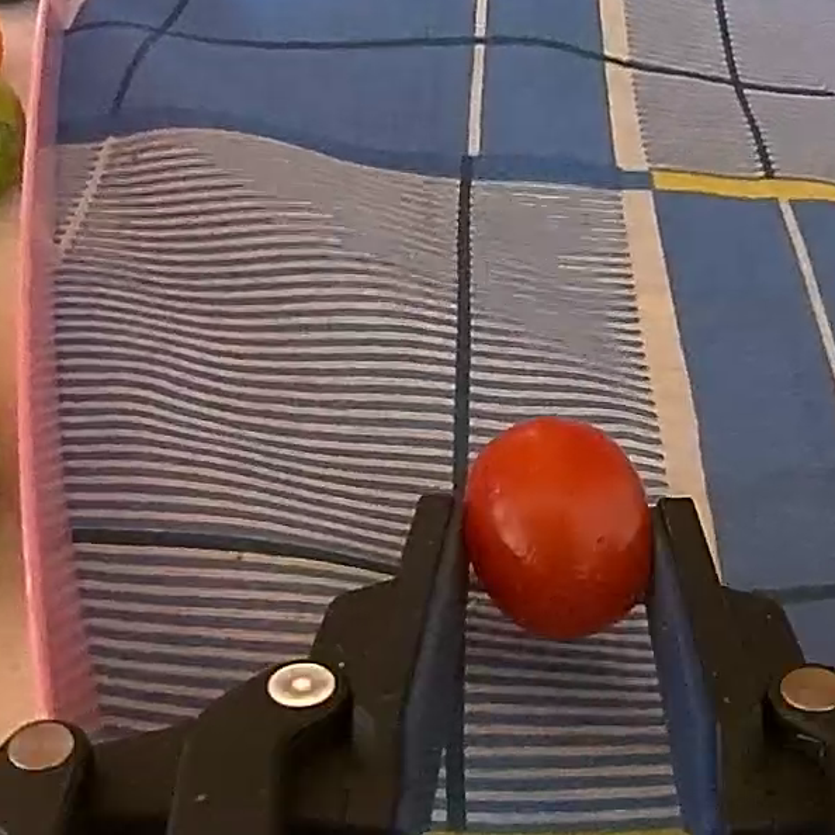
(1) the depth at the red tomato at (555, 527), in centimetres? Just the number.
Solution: 10.8
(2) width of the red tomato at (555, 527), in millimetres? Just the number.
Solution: 25
